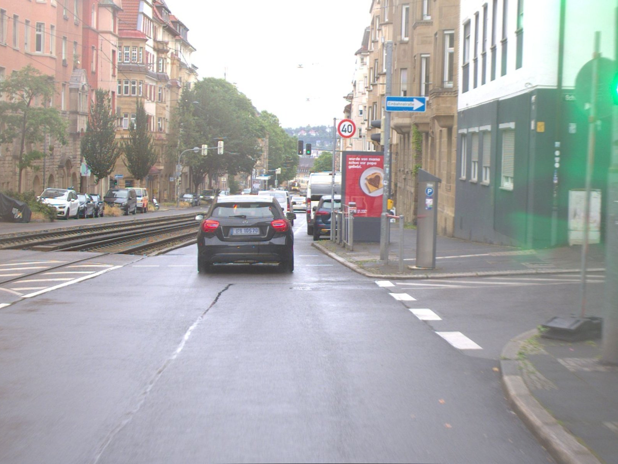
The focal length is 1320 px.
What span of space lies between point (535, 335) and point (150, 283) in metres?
9.04

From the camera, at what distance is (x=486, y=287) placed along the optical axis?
791 inches

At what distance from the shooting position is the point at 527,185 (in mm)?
29366

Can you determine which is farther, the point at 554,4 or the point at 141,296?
the point at 554,4

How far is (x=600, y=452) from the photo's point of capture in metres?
7.70

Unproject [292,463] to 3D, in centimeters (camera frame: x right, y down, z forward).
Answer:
(-10, 136, 783)

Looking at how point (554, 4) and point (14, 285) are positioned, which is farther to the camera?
point (554, 4)

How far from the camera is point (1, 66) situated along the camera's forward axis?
73.3 m

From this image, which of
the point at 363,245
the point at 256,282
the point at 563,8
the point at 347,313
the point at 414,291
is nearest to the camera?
the point at 347,313

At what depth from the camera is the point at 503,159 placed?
1324 inches

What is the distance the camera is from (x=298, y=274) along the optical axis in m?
23.2

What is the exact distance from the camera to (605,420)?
8.69 meters

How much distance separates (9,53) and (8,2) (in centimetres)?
282

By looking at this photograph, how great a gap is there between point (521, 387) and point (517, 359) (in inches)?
61.2

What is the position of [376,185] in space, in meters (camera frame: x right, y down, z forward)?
(1.90, -1.28, 36.98)

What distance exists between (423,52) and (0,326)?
54.0 metres

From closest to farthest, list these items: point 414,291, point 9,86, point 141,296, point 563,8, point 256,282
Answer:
point 141,296 → point 414,291 → point 256,282 → point 563,8 → point 9,86

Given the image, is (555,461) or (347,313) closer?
(555,461)

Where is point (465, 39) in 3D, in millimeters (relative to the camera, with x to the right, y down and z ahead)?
(5207, -6370, 43978)

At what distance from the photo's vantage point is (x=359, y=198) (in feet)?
121

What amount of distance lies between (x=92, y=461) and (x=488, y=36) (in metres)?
32.3

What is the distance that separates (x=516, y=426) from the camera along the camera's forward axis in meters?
9.07

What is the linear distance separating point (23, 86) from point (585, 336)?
188 feet
